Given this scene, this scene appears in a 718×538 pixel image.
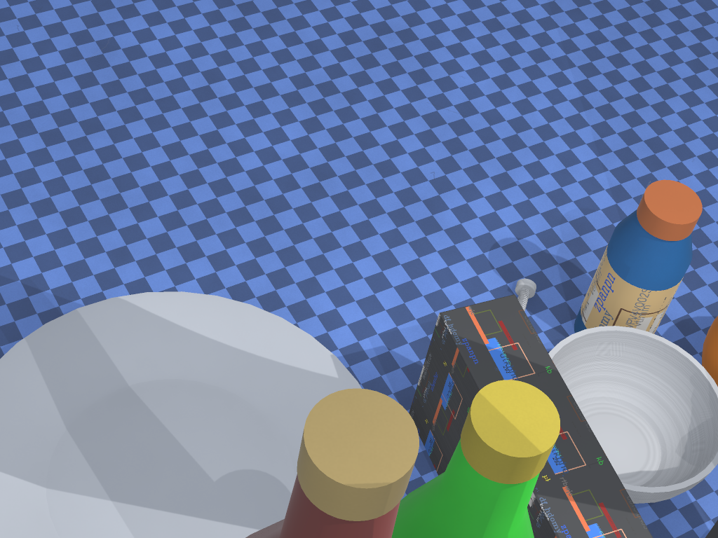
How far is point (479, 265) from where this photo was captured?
78.9 cm

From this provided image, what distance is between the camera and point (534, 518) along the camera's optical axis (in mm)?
597

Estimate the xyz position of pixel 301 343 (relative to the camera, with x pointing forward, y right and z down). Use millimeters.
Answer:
(714, -30, 39)

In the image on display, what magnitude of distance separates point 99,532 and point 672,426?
0.994 ft

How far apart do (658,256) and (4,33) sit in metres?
0.434

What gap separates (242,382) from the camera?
70.7cm

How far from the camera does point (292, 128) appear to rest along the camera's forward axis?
0.838 meters

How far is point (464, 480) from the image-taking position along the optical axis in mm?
458

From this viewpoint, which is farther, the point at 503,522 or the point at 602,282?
the point at 602,282

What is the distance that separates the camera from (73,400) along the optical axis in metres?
0.687

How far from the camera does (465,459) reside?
45.4 centimetres

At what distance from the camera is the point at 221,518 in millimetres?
659

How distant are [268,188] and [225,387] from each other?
147 millimetres

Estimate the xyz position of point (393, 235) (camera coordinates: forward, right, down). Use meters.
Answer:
(0.794, 0.020, -0.019)

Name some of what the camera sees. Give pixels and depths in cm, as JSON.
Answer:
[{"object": "bowl", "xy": [644, 408], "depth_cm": 73.1}]

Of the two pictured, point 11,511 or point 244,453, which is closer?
point 11,511

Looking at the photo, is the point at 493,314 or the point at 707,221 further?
the point at 707,221

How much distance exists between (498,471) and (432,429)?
247mm
